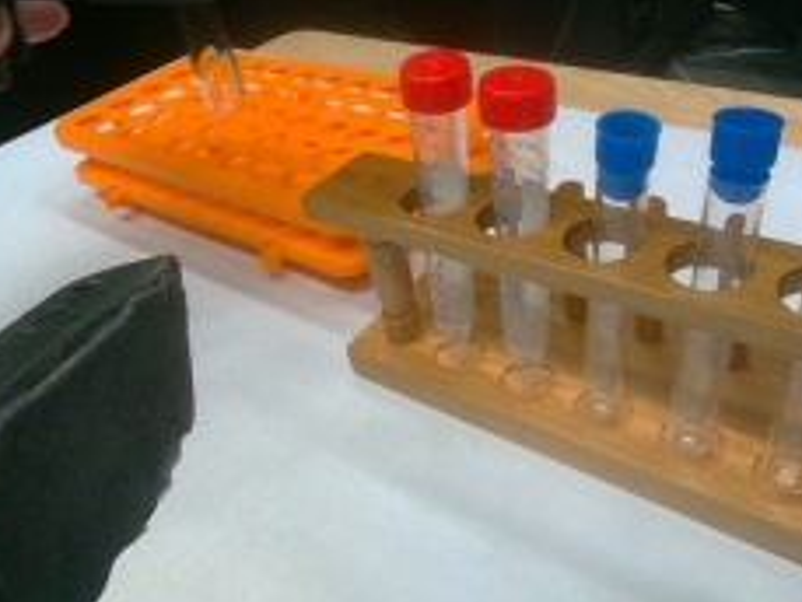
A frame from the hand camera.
Operator: Please tell me the depth of the orange rack near column 187, row 166 as seen from the camera.
Robot: It's about 14.9 in away.
Operator: How wide is the red cap near column 520, row 89, so I know how far to open the claw?
Robot: 0.8 in wide.
Operator: Distance of the blue-capped tube near column 744, row 127 from the lens?
Robot: Around 6.9 in.
Operator: Work out how far the red cap near column 520, row 89 is from the camera's viewpoint.
Robot: Roughly 7.7 in from the viewpoint.
